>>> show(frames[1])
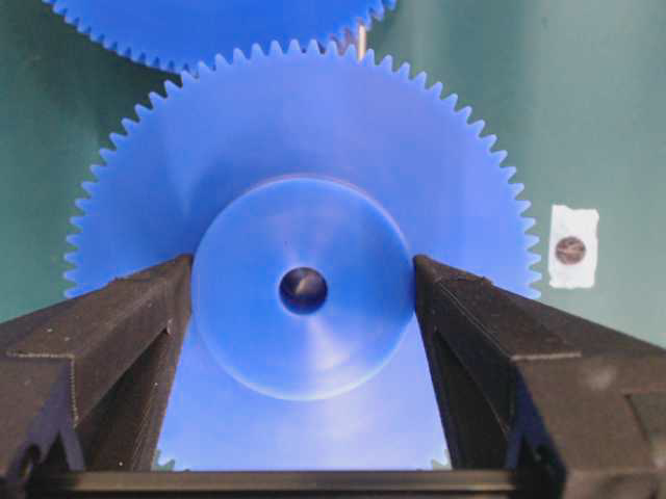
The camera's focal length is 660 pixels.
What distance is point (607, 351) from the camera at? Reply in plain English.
It's about 91 mm away.
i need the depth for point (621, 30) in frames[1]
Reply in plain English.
I'd say 245 mm.
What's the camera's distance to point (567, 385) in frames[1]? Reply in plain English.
85 mm from the camera.
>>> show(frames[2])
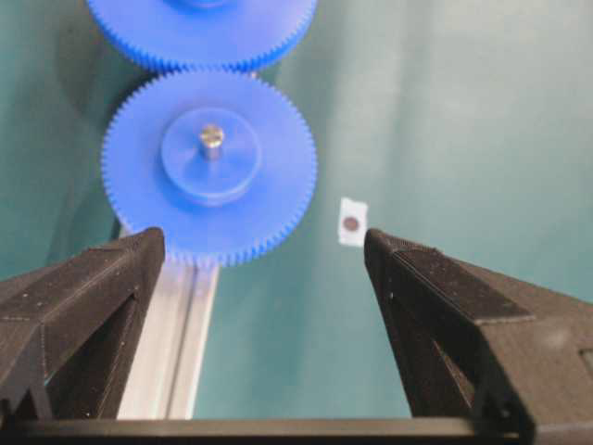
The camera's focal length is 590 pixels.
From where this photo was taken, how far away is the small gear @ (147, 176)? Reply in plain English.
Close to 328 mm.
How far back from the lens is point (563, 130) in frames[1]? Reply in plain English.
It's 249 mm away.
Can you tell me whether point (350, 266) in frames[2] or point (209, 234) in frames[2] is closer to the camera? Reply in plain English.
Point (209, 234) in frames[2] is in front.
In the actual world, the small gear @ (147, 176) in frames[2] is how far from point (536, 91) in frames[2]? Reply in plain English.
Somewhere around 314 mm.
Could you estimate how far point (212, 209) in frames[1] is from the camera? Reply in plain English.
That's 162 mm.
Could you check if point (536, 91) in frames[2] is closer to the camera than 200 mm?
no
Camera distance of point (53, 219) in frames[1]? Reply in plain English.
Depth: 266 mm.
